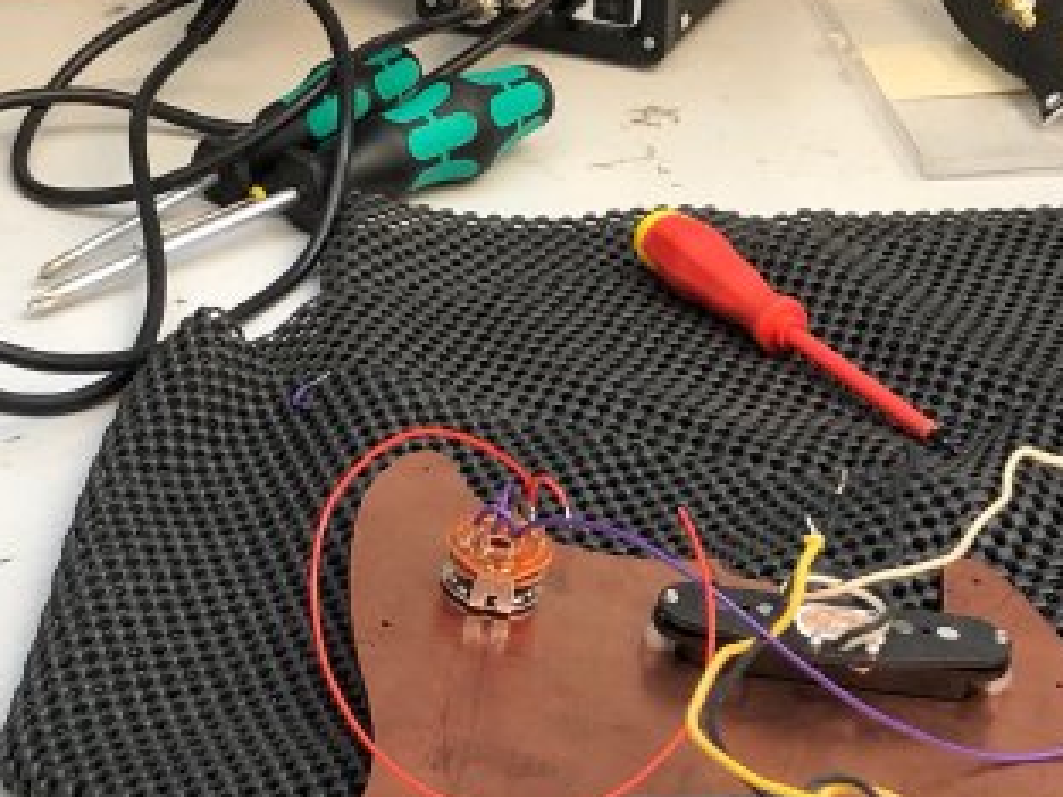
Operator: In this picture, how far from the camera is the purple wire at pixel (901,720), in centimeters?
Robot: Approximately 118.2 cm.
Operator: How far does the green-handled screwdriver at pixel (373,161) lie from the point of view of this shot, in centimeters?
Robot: Close to 149.7 cm.
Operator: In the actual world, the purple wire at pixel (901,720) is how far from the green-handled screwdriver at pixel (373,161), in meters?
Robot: Straight line: 0.398 m.
